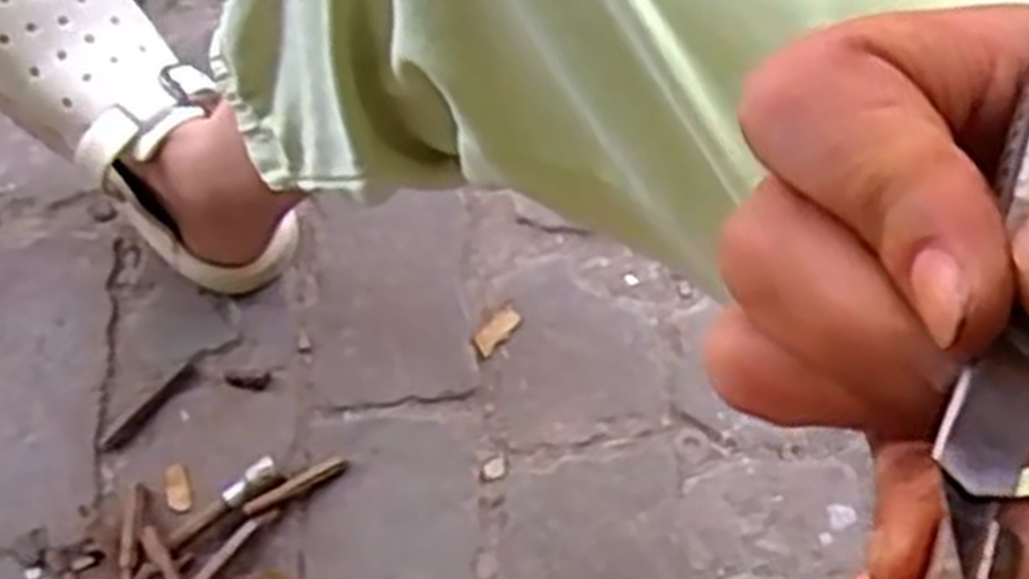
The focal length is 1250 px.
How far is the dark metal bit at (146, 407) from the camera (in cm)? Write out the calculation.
Opposite edges: (102, 454), (201, 356)
Real size: about 9.2 cm
Size in the image = sqrt((201 - 102)^2 + (454 - 356)^2) = 139 px
Depth = focal length * real size / size in the image = 1250 * 9.2 / 139 = 82.7 cm
